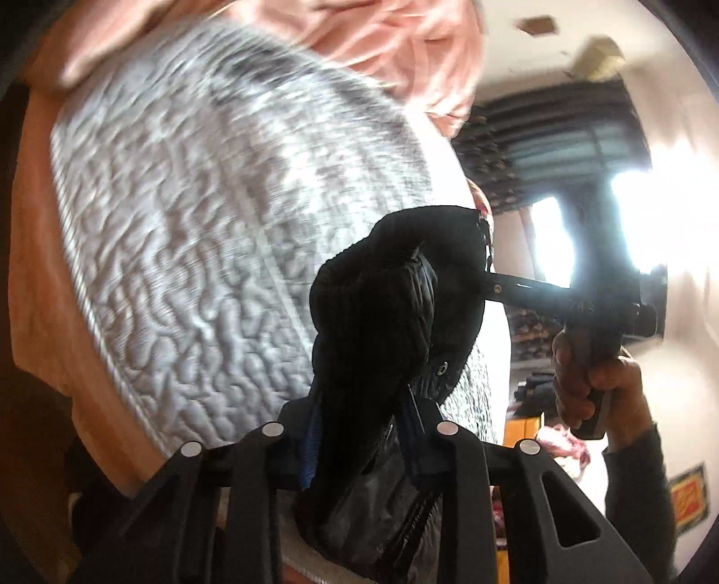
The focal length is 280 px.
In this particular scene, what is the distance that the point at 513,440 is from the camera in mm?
2123

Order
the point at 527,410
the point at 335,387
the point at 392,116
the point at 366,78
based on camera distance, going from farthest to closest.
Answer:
the point at 527,410 → the point at 392,116 → the point at 366,78 → the point at 335,387

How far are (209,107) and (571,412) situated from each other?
42.5 centimetres

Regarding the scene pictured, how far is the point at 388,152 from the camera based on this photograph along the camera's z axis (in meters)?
0.47

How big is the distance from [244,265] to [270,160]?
109mm

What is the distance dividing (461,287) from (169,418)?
0.21 m

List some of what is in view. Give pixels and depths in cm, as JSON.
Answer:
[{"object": "black pants", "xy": [387, 324], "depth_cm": 10.8}]

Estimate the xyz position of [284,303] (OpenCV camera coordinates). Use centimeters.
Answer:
(-6.6, -0.3, 23.9)

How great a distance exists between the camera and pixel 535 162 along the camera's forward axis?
229.6 cm

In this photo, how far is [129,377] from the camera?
4.94 inches

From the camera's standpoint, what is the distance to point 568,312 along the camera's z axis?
0.12 metres

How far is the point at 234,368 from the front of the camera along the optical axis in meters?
0.19

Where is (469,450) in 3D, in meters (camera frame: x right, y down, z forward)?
(0.034, 0.044, 0.071)

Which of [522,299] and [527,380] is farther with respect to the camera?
[527,380]

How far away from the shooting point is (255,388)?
0.21 metres

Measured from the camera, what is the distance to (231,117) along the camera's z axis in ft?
0.65

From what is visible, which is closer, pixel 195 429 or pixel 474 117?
pixel 195 429

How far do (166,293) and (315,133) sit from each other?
260 millimetres
